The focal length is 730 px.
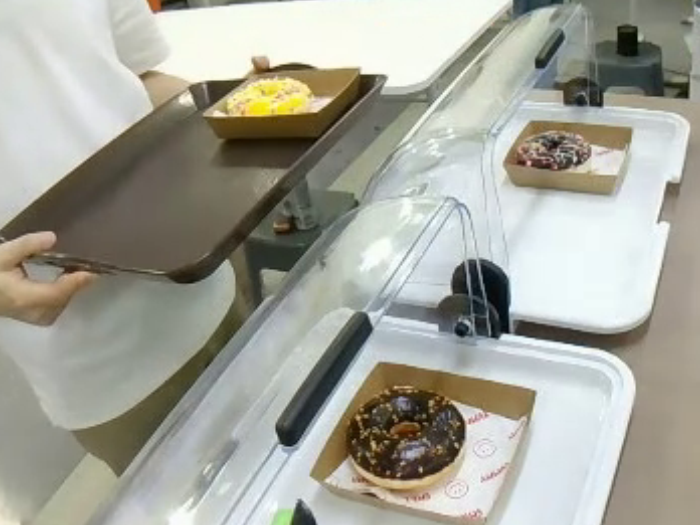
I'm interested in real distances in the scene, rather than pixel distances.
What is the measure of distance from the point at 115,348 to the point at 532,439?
456 mm

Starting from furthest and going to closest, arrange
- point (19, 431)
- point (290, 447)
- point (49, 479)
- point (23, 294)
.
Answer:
point (19, 431) > point (49, 479) > point (23, 294) > point (290, 447)

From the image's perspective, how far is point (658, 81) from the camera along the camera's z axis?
227.4 cm

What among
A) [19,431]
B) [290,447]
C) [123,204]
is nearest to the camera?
[290,447]

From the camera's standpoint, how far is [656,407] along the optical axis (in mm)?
558

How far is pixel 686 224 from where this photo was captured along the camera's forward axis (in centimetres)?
74.9

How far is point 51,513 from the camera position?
168.8cm

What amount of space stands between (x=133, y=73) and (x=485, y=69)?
41.4 centimetres

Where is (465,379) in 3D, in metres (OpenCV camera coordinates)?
(0.093, 0.095, 0.585)

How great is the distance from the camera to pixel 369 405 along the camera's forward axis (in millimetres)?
575

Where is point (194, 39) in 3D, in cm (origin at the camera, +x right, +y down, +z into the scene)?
(-38.2, -53.1, 167.5)

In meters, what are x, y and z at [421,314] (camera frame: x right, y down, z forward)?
(0.067, 0.049, 0.686)

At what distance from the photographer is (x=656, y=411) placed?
1.823 feet

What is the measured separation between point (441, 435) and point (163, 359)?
15.57 inches

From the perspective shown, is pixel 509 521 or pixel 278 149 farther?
pixel 278 149

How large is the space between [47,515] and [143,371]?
1.160 meters

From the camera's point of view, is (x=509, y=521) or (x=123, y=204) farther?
(x=123, y=204)

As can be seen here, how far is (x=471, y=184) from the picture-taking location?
58.0 cm

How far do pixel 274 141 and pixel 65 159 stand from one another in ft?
0.725

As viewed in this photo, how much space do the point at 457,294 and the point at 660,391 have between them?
0.194 meters

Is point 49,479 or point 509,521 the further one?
point 49,479

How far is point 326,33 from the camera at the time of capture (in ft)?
4.921

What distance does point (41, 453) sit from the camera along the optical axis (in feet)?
6.177
